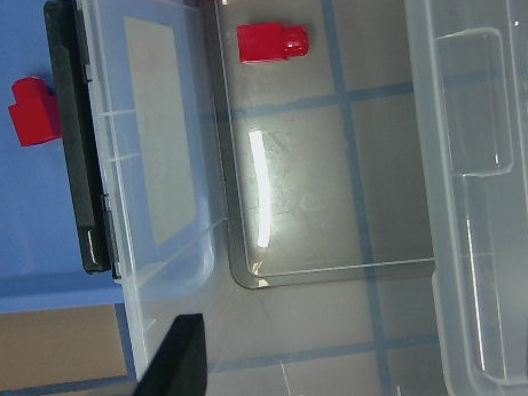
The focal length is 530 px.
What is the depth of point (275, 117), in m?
0.474
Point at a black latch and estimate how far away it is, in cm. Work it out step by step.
Position in the image: (73, 143)
Edges: (57, 0), (98, 272)
Apparent span = √((98 - 57)² + (272 - 0)²) = 275 px
Actual span ≈ 17.4 cm
Distance from the camera = focal length · actual span / apparent span = 530 · 17.4 / 275 = 33.5 cm
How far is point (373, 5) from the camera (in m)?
0.461
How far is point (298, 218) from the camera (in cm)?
48.3
